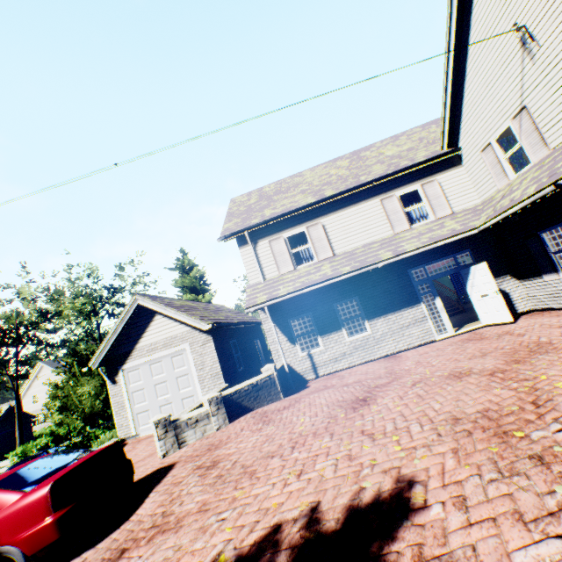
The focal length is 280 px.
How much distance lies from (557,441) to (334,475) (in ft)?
7.94

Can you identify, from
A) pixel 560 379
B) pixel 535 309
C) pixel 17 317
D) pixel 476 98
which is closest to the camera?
pixel 560 379

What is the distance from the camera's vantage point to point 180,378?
1224cm

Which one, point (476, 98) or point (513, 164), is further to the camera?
point (513, 164)

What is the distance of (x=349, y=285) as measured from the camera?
38.3ft

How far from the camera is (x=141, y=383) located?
40.9 ft

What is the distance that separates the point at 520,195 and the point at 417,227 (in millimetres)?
3615

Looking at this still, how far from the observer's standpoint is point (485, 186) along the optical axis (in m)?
10.8

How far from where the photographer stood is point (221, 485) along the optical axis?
4383 millimetres

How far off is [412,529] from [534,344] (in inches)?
255

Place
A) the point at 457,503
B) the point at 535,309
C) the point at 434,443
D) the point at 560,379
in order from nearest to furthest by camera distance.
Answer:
the point at 457,503
the point at 434,443
the point at 560,379
the point at 535,309

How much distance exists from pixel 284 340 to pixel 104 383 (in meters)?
14.9

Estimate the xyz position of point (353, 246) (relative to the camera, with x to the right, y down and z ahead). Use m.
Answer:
(3.06, -1.46, 11.85)

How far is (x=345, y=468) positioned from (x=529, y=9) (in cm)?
1135

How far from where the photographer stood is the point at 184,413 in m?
8.23

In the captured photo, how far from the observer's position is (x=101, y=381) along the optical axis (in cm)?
1884

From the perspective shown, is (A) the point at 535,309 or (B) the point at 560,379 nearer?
(B) the point at 560,379

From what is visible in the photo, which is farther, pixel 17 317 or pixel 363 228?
pixel 17 317

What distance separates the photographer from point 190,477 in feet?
16.7

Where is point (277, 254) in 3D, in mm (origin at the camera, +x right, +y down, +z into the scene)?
(-171, -1159, 12164)

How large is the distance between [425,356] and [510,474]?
691 centimetres

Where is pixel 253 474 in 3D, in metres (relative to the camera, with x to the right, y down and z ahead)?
(-0.43, 3.01, 4.37)

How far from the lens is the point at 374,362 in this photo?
35.6ft
